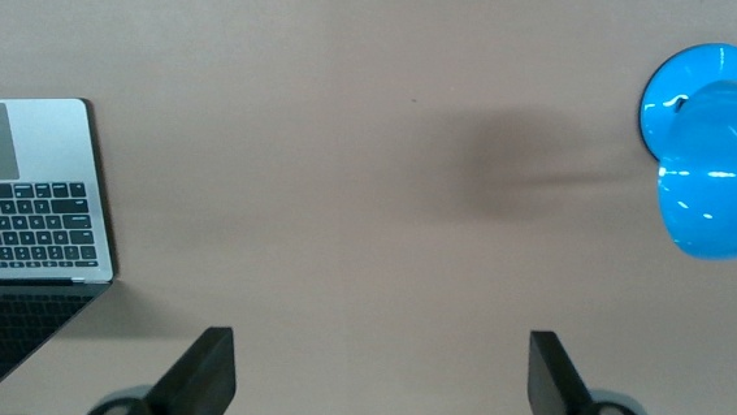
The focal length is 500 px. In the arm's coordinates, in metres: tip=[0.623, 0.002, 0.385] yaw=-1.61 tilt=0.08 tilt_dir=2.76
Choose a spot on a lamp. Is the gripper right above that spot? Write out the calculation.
Lamp: pixel (723, 158)
Where the gripper would land: (415, 145)
Offset right in the image ≈ 0.191 m
Offset up in the image ≈ 0.031 m, ignoring height (the point only appears below the landing spot because of the viewpoint)
Image right, in the arm's axes = (cos(yaw), sin(yaw)) = (cos(-1.61), sin(-1.61)) = (-0.039, -0.999)
Image up, in the arm's axes = (-sin(yaw), cos(yaw)) = (0.999, -0.039)
Move = offset right × image right + offset up × image up = 0.191 × (-0.039, -0.999) + 0.031 × (0.999, -0.039) = (0.024, -0.192) m
Goal = tip + move = (0.623, 0.002) + (0.024, -0.192) = (0.647, -0.190) m
Length of the move = √(0.024² + (-0.192)²) = 0.193 m
Lined up (within 0.02 m)? 0.193 ≥ 0.02, so no
